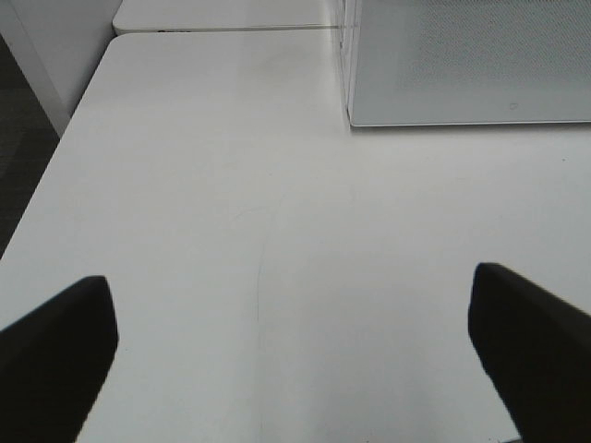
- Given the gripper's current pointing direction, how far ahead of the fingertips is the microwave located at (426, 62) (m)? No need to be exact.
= 0.38
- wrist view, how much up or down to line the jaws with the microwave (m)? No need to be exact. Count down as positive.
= -0.04
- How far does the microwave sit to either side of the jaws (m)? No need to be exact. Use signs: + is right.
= 0.14
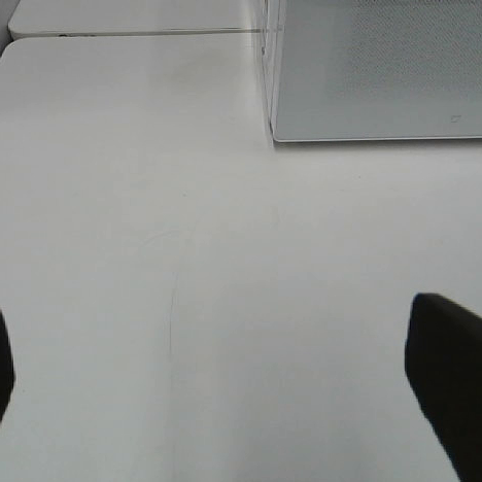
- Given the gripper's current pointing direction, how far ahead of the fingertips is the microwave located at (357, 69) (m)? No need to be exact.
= 0.39
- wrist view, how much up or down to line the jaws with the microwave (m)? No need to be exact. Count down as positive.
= -0.04
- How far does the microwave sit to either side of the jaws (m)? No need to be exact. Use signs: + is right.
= 0.14
